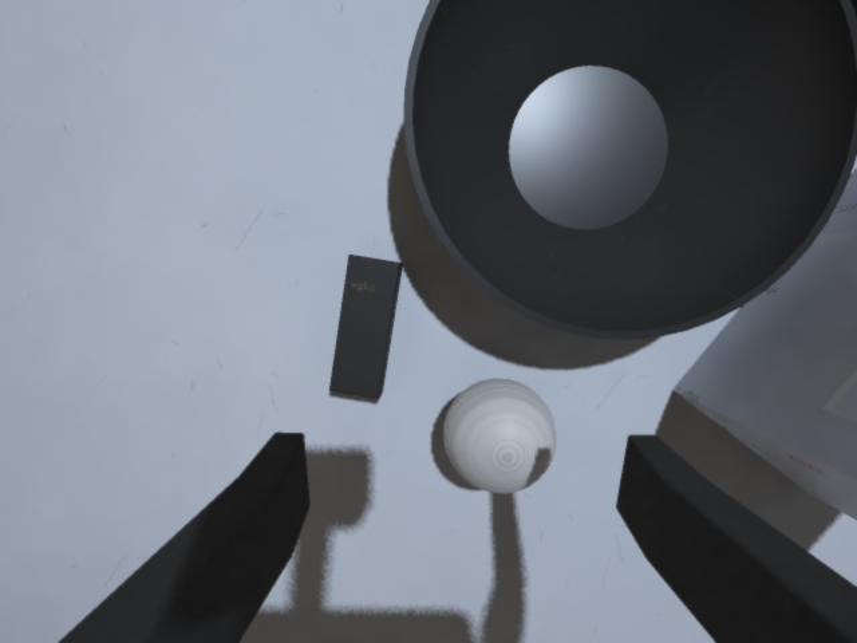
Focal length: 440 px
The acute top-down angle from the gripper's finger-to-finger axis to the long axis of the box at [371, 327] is 81°.
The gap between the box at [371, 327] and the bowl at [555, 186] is 3 cm.
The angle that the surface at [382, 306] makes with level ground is 0°.
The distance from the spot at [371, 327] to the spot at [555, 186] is 9 cm.
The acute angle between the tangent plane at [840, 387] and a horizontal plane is 90°.
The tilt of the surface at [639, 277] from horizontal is 44°.
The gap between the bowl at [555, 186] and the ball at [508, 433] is 3 cm.
